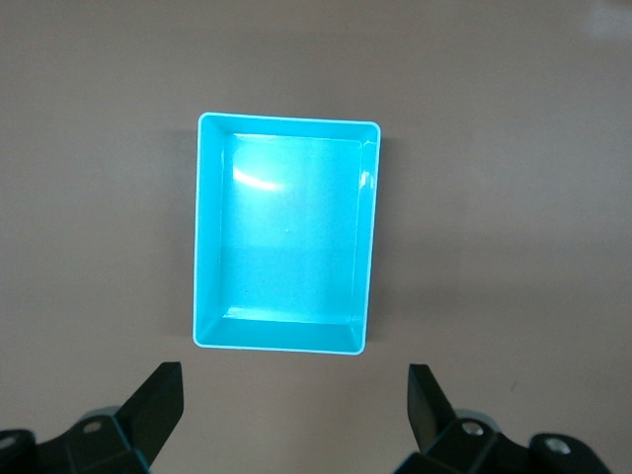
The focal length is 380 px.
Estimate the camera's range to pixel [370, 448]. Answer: 26.1 inches
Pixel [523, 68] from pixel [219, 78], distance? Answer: 18.8 inches
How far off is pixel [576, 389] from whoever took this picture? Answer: 25.9 inches
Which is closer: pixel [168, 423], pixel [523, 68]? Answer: pixel [168, 423]
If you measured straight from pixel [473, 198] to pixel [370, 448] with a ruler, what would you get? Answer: 18.2 inches
